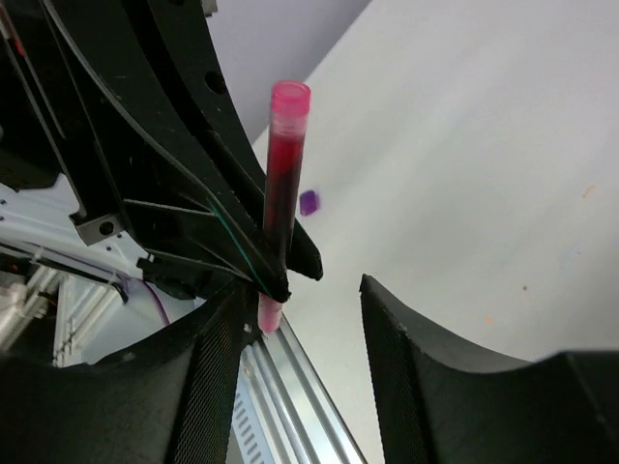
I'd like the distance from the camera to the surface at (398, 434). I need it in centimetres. About 8.7 centimetres.
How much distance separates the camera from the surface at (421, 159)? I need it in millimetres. About 447 millimetres.
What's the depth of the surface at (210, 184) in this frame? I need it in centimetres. About 12.4 centimetres.
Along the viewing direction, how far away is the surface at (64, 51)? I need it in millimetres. About 124 millimetres.
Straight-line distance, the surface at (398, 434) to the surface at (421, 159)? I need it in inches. About 15.8 inches.
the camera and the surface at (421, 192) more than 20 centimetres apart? Yes.
